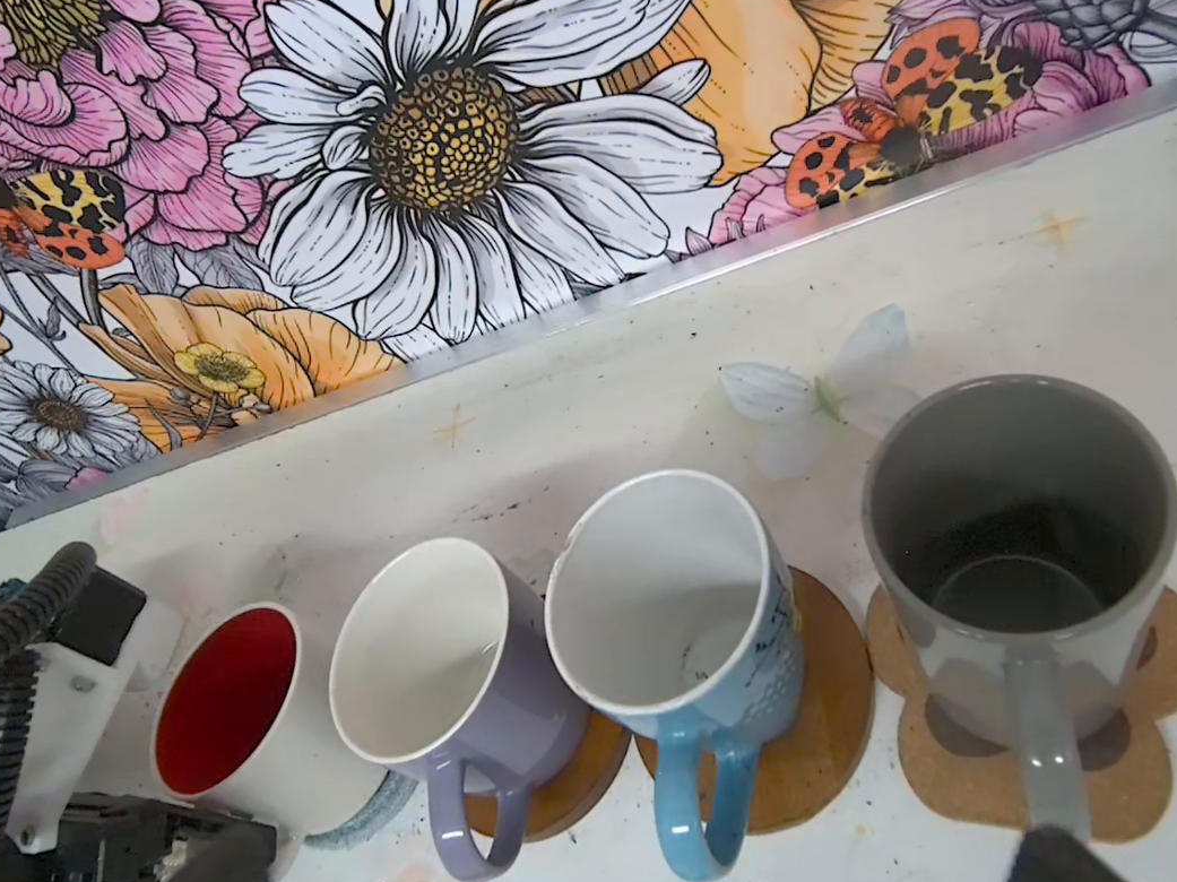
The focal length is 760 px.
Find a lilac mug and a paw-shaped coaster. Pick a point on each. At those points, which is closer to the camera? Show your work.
Lilac mug: pixel (444, 658), depth ≈ 35.9 cm
Paw-shaped coaster: pixel (965, 776), depth ≈ 28.6 cm
Compare the depths: 28.6 < 35.9
Closer to the camera: paw-shaped coaster
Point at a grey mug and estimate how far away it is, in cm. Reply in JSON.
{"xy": [1017, 489], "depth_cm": 27.1}
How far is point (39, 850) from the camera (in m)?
0.258
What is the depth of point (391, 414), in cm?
55.6
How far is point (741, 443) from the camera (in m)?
0.414
